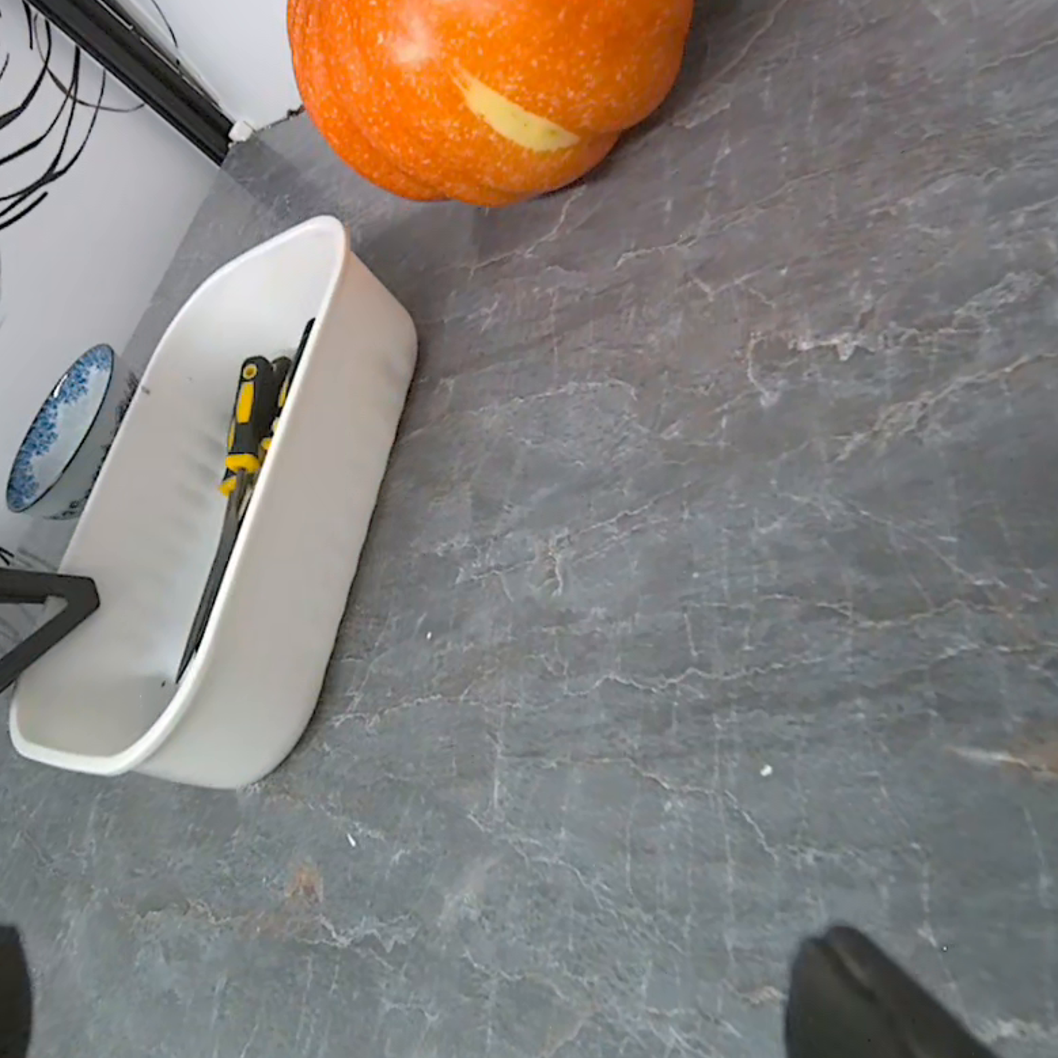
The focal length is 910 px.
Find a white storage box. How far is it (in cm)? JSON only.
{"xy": [110, 715], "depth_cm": 43.8}
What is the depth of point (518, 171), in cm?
36.2
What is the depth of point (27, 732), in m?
0.400
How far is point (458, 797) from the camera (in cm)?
29.0
